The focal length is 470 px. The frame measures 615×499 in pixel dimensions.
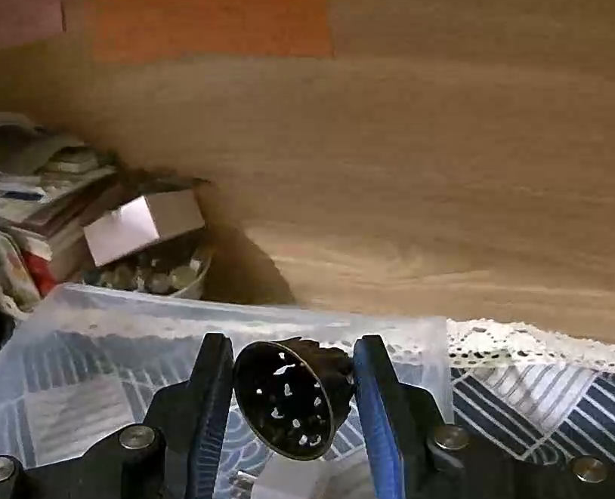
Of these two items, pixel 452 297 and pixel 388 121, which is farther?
pixel 452 297

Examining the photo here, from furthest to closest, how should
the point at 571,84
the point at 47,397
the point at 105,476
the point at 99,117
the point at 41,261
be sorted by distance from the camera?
the point at 99,117 → the point at 41,261 → the point at 47,397 → the point at 571,84 → the point at 105,476

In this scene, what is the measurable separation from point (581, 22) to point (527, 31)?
3.8 cm

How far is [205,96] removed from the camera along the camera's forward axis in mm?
338

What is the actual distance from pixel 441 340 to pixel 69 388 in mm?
261

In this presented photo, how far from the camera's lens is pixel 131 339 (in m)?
0.33

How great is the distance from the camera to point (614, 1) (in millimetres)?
214

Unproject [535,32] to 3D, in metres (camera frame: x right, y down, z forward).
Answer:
(0.145, -0.135, 0.246)

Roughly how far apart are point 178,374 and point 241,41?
244 mm

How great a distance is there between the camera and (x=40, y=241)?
323 mm

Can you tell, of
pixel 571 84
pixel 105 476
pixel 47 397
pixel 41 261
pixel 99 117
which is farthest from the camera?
pixel 99 117

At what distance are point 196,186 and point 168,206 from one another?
1.66 inches

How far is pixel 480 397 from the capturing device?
0.957 ft

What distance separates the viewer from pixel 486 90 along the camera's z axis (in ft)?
0.91

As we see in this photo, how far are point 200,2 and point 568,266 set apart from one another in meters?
0.34

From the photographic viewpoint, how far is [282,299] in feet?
1.37

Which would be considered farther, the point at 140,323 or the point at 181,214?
the point at 181,214

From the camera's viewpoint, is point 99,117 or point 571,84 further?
point 99,117

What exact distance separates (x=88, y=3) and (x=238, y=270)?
27.2 centimetres

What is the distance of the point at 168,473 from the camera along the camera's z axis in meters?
0.07

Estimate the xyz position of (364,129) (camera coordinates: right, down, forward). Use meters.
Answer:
(0.040, -0.084, 0.318)

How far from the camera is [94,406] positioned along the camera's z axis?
0.29m

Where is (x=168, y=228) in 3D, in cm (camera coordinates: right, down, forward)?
(-10.5, -1.6, 34.1)
